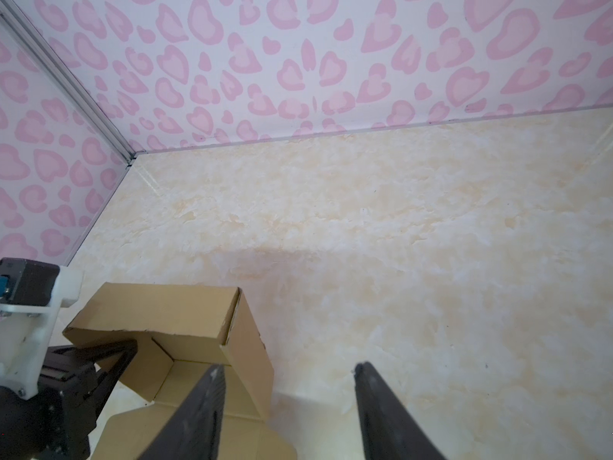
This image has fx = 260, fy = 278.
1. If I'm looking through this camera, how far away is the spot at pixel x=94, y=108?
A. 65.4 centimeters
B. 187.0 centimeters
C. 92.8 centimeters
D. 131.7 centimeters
A
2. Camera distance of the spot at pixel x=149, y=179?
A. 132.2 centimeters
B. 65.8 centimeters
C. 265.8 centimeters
B
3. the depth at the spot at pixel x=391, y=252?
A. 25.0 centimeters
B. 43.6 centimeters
B
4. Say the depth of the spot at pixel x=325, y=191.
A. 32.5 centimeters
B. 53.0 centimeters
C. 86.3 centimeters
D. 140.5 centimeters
B
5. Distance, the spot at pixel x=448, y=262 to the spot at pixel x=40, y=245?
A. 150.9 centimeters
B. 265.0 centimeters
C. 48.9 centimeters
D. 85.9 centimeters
D
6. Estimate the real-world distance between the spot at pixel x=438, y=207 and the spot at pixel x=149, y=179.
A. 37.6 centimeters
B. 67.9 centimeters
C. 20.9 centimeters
B
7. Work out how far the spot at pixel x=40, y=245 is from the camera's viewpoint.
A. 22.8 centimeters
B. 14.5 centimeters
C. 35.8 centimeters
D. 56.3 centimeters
D
